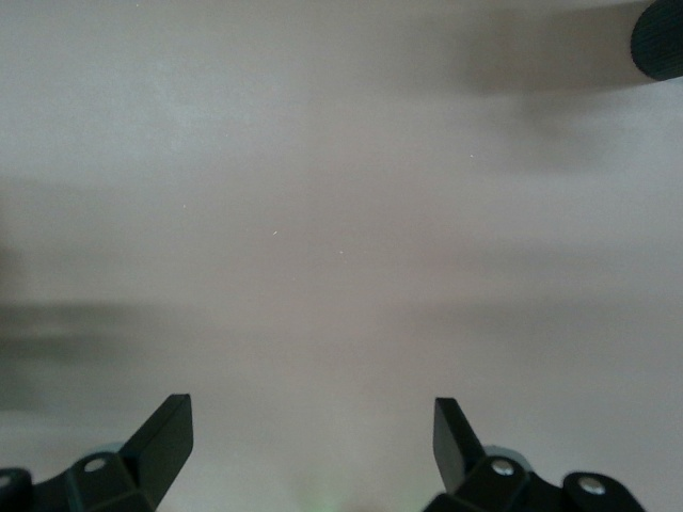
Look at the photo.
Question: How far into the scene is the spot at pixel (561, 385), counting from the camera?
Answer: About 61.8 cm.

Question: How far into the scene is the spot at pixel (585, 415), counting from the camera?
Answer: About 62.7 cm.

Question: How far into the scene is the spot at pixel (586, 456), counting from the camera?
Answer: About 64.3 cm.

Question: How far into the scene is the spot at pixel (288, 339), counting from the camera?
Answer: About 61.5 cm.

